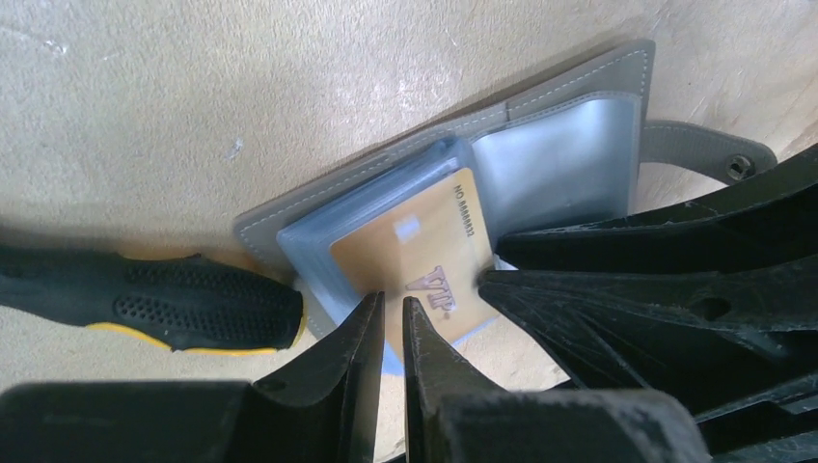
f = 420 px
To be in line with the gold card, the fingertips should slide 0.3in to the right.
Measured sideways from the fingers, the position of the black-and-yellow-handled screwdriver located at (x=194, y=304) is 2.2in to the left.
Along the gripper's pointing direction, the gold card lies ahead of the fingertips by 0.5in.
